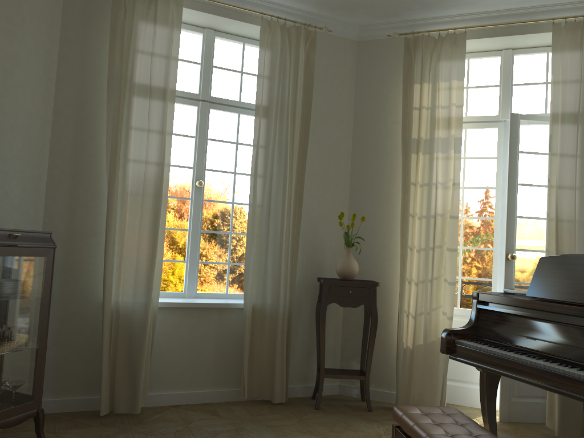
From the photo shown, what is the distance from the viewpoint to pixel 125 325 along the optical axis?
397 centimetres

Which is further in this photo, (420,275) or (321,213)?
(321,213)

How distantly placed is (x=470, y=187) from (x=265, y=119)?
2.08 m

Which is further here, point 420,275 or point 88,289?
point 420,275

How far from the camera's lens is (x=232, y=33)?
487cm

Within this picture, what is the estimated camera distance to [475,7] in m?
4.48

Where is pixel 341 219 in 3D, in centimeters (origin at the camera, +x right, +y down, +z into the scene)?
(49, 1, 495)

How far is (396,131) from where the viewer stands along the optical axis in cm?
487

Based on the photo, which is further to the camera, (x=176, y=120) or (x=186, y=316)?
(x=176, y=120)

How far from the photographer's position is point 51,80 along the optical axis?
12.9 feet

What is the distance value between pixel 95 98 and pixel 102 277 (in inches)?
56.8

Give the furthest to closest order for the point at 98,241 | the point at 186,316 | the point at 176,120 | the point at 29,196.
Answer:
the point at 176,120
the point at 186,316
the point at 98,241
the point at 29,196

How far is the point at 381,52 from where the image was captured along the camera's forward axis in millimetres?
4988

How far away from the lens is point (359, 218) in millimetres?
4941

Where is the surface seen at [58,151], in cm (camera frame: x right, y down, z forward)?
(-183, -53, 397)

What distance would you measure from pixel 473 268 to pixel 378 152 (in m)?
1.43

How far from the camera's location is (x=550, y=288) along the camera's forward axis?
295 cm

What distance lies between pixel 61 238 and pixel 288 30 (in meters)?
2.66

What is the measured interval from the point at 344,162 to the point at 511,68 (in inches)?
70.9

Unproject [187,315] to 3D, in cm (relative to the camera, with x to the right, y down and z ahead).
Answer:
(-89, 83, 433)

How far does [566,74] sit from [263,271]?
3.02 metres

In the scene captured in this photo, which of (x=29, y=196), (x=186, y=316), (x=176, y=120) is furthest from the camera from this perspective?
(x=176, y=120)

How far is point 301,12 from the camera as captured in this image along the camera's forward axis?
4740 mm
